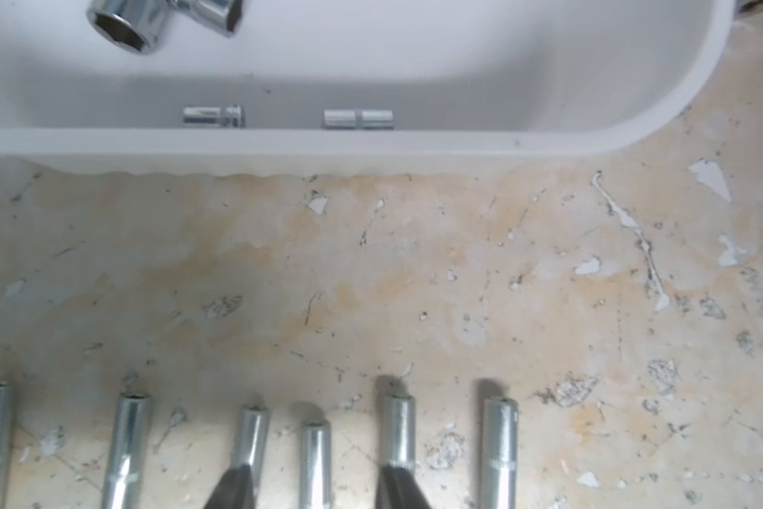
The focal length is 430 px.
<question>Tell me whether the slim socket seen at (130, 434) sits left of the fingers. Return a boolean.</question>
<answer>true</answer>
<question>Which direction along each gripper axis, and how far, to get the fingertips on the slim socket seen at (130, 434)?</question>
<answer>left 7.0 cm, down 3.8 cm, forward 4.6 cm</answer>
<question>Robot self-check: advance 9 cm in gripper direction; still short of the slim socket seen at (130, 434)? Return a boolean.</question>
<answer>false</answer>
